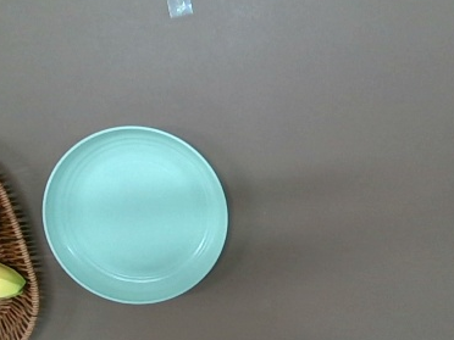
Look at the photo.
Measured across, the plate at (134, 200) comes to 7.8 inches.
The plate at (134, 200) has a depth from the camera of 20.7 inches.
